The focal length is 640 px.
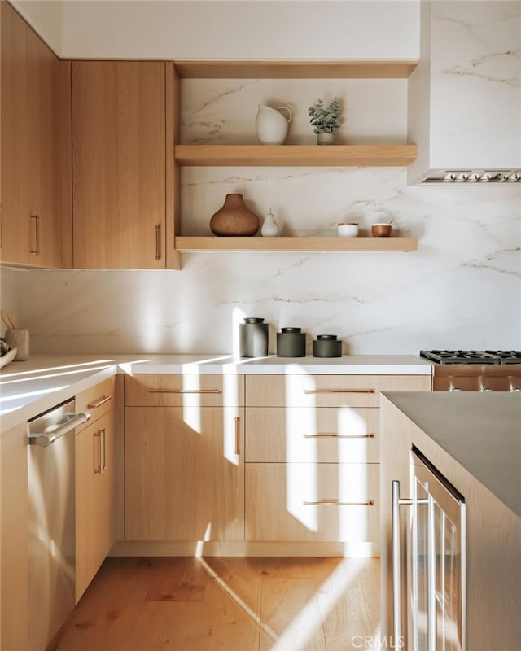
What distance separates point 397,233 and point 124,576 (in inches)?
84.6

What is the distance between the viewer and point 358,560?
9.76 ft

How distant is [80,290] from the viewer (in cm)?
343

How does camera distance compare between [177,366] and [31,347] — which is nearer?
[177,366]

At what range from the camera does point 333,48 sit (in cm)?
305

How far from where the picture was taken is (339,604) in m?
2.52

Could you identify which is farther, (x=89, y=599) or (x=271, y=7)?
(x=271, y=7)

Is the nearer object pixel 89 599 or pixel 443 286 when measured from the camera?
pixel 89 599

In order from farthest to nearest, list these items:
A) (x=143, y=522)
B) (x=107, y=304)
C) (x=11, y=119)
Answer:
1. (x=107, y=304)
2. (x=143, y=522)
3. (x=11, y=119)

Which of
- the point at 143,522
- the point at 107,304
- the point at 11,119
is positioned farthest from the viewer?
the point at 107,304

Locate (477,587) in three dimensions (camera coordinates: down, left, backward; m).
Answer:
(0.37, -0.31, -0.91)

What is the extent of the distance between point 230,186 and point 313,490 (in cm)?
162

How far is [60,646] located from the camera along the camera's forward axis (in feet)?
7.27

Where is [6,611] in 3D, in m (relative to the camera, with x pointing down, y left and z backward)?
(0.73, 0.65, -1.64)

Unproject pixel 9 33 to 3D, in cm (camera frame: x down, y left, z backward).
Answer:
(-112, 96, -246)

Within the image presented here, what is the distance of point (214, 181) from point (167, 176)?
0.37 m

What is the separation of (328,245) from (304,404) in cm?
80

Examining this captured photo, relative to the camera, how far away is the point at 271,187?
3402 mm

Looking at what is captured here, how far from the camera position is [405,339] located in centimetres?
342

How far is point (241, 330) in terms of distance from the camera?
10.7ft

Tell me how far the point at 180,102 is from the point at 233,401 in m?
1.62

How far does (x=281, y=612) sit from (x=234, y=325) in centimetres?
149

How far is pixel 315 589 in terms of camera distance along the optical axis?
8.74 feet
